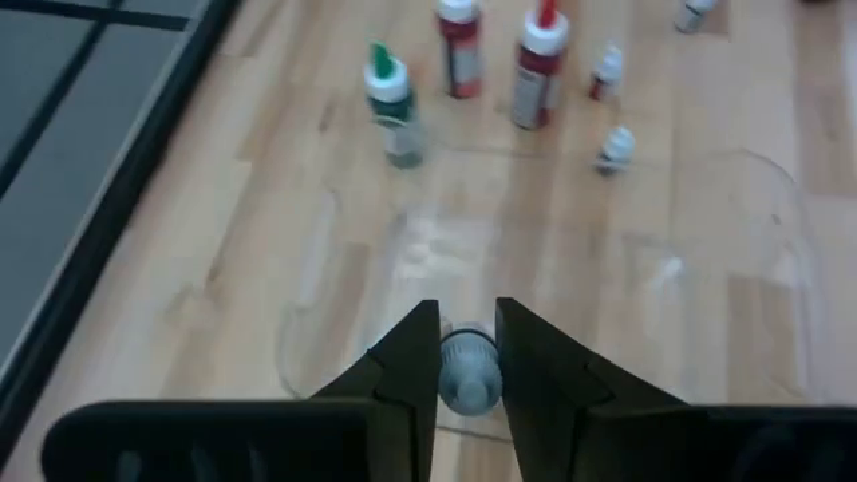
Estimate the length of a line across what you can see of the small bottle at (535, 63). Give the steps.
True span ~ 3.0 cm
Edges: (519, 61), (560, 67)
Span in pixels = sqrt((560 - 519)**2 + (67 - 61)**2) = 41 px
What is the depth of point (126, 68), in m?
1.40
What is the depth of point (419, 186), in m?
0.37
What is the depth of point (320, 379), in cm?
31.6
